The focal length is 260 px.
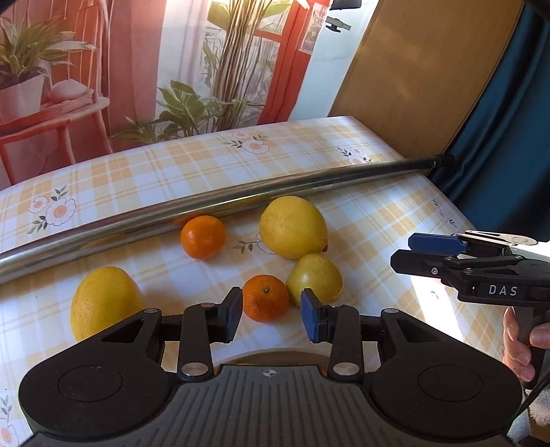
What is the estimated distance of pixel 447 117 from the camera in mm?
461

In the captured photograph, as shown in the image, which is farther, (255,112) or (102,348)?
(255,112)

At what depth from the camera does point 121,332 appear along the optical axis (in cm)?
7.5

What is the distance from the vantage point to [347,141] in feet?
1.449

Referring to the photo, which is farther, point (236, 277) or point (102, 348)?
point (236, 277)

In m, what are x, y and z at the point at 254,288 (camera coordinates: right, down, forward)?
(-0.011, 0.041, 0.187)

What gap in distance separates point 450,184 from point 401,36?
16.01 inches

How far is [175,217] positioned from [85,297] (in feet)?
0.351

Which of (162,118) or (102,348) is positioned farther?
(162,118)

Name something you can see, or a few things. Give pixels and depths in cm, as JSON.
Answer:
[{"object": "tangerine", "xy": [265, 297], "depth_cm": 18.3}, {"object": "table", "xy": [361, 213], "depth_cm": 31.4}, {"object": "lemon", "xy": [315, 279], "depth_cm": 19.1}, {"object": "largest", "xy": [292, 226], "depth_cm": 20.9}, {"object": "bench", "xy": [378, 220], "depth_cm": 31.6}]

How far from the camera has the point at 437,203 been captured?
0.400 m

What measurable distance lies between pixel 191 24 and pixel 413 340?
595 mm

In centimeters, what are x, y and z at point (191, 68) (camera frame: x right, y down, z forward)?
(-17.4, -36.6, 46.9)

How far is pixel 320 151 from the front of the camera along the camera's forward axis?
387 millimetres

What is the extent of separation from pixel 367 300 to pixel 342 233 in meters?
0.083

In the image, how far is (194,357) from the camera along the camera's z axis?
2.59 inches

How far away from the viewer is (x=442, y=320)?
241 millimetres

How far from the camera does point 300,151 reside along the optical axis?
374 mm
